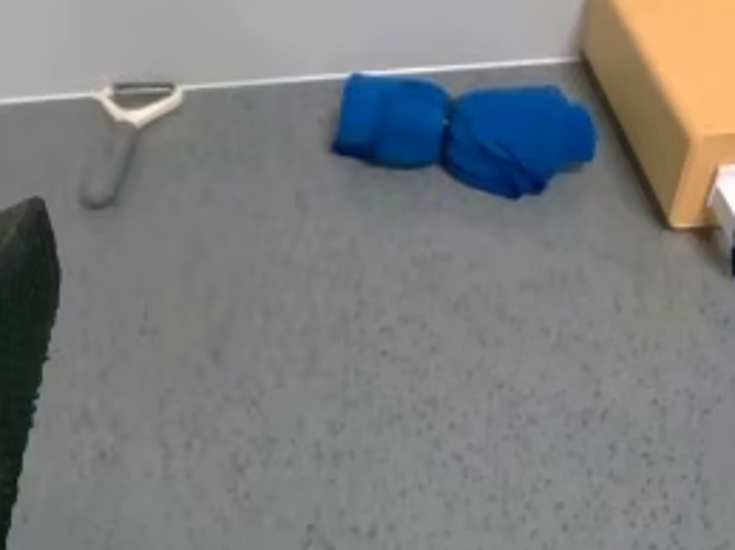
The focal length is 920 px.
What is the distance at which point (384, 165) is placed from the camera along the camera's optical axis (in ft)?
2.10

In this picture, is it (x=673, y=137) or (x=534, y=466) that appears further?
(x=673, y=137)

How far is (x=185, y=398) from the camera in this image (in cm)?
50.1

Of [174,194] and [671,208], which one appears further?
[174,194]

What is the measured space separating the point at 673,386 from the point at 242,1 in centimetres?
40.2

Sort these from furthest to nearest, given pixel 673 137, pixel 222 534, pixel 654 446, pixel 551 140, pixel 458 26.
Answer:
pixel 458 26, pixel 551 140, pixel 673 137, pixel 654 446, pixel 222 534

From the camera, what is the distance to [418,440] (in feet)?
1.58

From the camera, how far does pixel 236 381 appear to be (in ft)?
1.67

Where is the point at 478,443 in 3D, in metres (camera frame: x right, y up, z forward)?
(0.057, -0.087, 0.481)

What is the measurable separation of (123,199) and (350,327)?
195 mm

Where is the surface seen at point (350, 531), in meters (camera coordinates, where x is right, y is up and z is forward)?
(-0.009, -0.124, 0.446)

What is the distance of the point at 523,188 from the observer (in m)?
0.61

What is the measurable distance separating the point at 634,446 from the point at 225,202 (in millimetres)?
303

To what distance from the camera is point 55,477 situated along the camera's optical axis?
0.47 meters

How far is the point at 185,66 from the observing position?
69.8 centimetres

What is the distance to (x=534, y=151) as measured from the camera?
0.60 metres

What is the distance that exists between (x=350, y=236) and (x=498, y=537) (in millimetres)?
224

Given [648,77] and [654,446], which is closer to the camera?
[654,446]

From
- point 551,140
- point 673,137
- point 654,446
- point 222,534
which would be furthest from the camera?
point 551,140

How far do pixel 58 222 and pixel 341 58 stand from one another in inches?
9.97

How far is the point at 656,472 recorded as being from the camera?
47.1 cm

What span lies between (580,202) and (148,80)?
338 millimetres

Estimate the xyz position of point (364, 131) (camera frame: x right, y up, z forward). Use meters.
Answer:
(-0.003, 0.096, 0.615)
